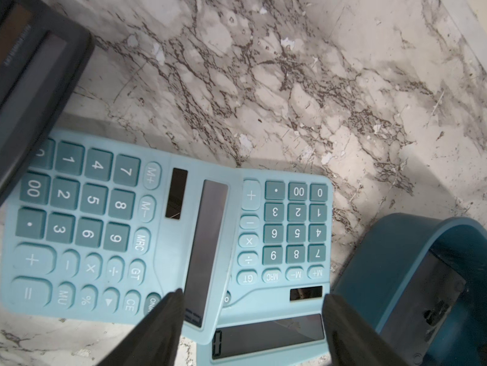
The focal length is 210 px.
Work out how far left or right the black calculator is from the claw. Left by 5 inches.
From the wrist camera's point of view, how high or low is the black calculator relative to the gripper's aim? Up by 4 inches.
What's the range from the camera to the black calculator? 4 inches.
